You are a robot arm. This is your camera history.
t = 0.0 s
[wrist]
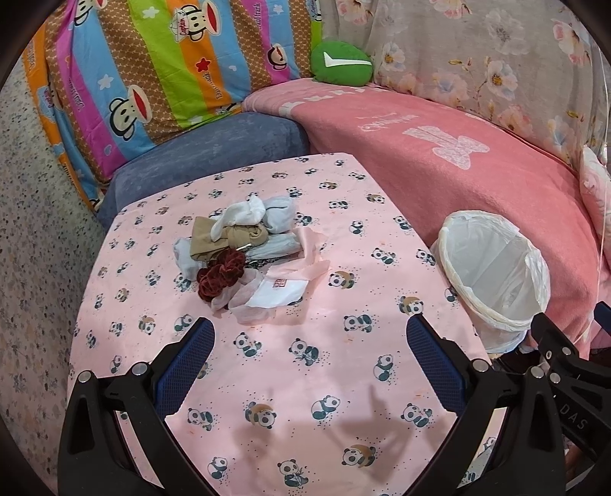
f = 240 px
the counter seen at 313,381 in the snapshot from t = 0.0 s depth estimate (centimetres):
23.1
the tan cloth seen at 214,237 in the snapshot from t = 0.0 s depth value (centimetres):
29.5
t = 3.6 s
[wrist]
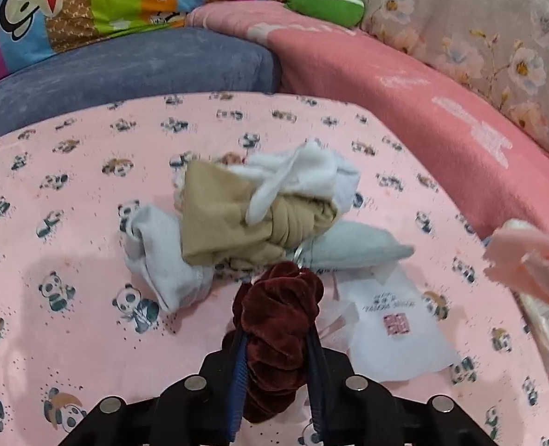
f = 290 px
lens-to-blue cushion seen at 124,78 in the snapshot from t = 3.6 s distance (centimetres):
43.1
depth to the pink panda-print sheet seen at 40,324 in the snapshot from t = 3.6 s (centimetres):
14.3
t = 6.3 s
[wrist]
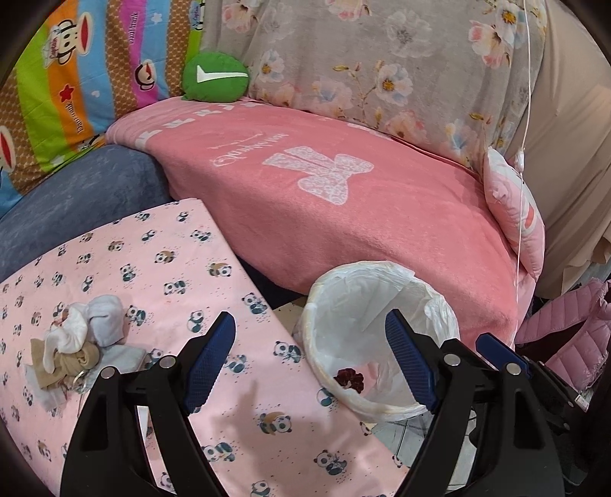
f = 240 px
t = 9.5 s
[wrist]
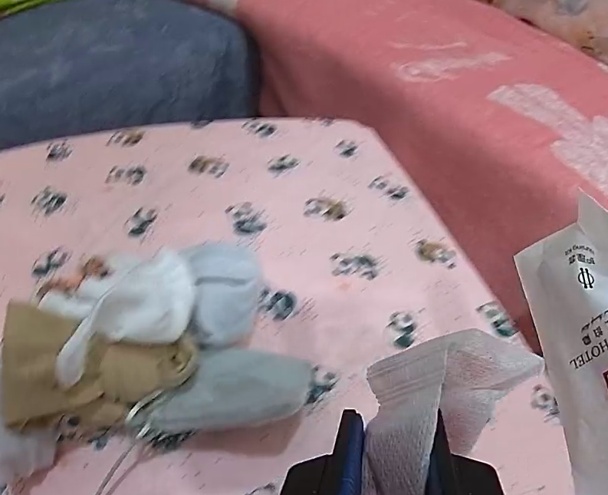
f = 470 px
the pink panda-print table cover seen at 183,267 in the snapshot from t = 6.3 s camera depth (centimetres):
32.1
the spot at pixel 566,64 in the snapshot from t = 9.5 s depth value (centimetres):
77.0
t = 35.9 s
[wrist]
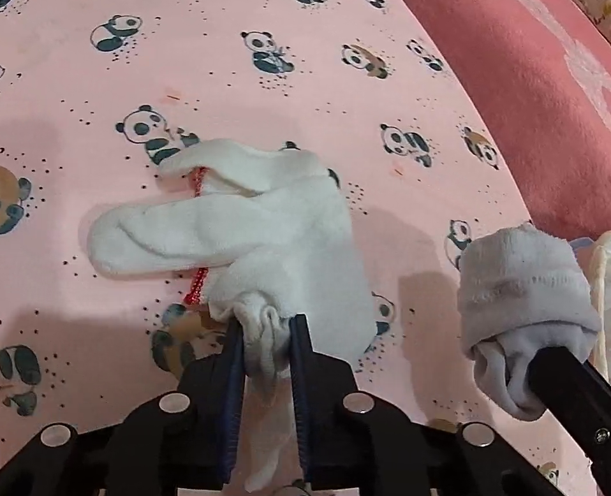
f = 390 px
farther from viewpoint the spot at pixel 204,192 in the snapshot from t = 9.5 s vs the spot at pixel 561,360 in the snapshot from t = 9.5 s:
spot at pixel 204,192 in the snapshot from t = 9.5 s
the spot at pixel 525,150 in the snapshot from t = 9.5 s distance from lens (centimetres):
47.7
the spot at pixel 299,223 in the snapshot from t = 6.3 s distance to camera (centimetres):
44.7
